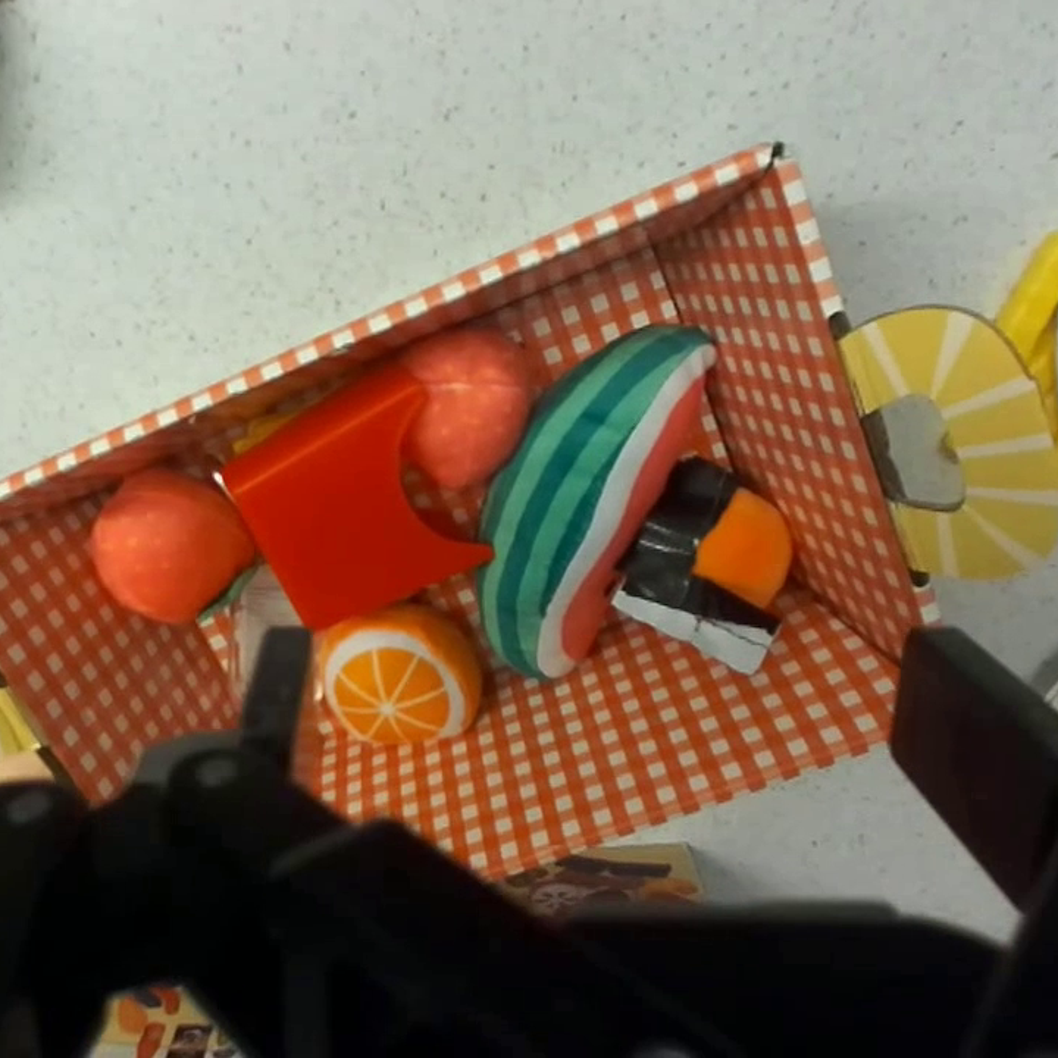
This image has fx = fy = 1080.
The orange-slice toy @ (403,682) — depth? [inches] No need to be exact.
About 15 inches from the camera.
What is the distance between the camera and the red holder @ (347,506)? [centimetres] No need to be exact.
It's roughly 35 centimetres from the lens.
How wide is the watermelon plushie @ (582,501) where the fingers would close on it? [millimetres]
About 47 millimetres, judging by the image.
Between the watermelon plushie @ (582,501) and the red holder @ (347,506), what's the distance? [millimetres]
That's roughly 75 millimetres.
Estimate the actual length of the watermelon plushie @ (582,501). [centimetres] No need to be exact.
around 13 centimetres
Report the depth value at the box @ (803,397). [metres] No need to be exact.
Close to 0.32 metres.
